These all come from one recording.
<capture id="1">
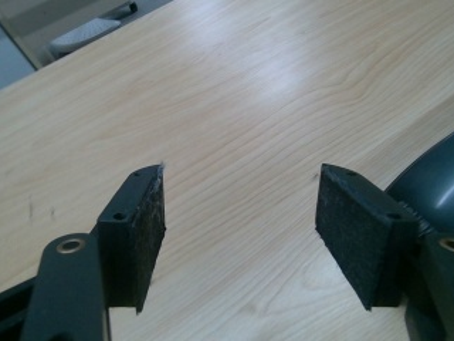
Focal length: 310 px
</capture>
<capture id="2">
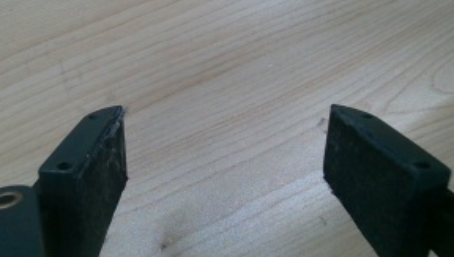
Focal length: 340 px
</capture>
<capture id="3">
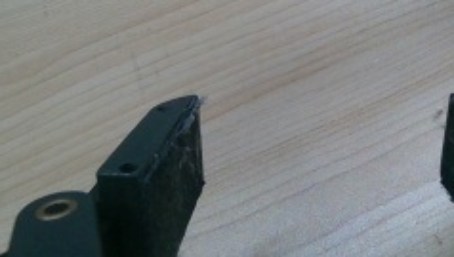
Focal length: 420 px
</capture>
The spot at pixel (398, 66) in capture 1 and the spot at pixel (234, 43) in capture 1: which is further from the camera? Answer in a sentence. Between the spot at pixel (398, 66) in capture 1 and the spot at pixel (234, 43) in capture 1, the greater distance from the camera belongs to the spot at pixel (234, 43) in capture 1.
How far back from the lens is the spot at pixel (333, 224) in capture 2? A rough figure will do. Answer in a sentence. As far as I can tell, the spot at pixel (333, 224) in capture 2 is 14 cm from the camera.
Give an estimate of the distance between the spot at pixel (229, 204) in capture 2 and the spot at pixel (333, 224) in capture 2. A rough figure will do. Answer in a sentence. The estimated distance from the spot at pixel (333, 224) in capture 2 to the spot at pixel (229, 204) in capture 2 is 4 cm.
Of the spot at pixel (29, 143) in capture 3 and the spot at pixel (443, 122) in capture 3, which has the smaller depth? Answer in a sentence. Comparing how far the spot at pixel (29, 143) in capture 3 and the spot at pixel (443, 122) in capture 3 are from the camera, the nearer is the spot at pixel (443, 122) in capture 3.
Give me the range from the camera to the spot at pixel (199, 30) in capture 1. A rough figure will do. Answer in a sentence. The z-distance from the camera to the spot at pixel (199, 30) in capture 1 is 41 cm.
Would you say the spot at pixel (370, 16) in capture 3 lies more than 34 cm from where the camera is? nope
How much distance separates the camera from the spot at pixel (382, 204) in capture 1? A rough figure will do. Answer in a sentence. The range from the camera to the spot at pixel (382, 204) in capture 1 is 8 cm.
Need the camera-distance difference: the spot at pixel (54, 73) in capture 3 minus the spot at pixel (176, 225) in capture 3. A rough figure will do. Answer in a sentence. Compared with the spot at pixel (176, 225) in capture 3, the spot at pixel (54, 73) in capture 3 is farther from the lens by 13 cm.
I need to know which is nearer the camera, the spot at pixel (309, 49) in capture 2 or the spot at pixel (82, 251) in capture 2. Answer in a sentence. The nearer to the camera, of the spot at pixel (309, 49) in capture 2 and the spot at pixel (82, 251) in capture 2, is the spot at pixel (82, 251) in capture 2.
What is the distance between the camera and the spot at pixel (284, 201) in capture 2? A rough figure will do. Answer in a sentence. Relative to the camera, the spot at pixel (284, 201) in capture 2 sits at a depth of 15 cm.
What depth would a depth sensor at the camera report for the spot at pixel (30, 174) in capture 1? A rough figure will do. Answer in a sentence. The estimated depth of the spot at pixel (30, 174) in capture 1 from the camera is 31 cm.
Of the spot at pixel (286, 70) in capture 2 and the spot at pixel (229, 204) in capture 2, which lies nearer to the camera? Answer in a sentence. Between the spot at pixel (286, 70) in capture 2 and the spot at pixel (229, 204) in capture 2, the one that comes first in depth is the spot at pixel (229, 204) in capture 2.
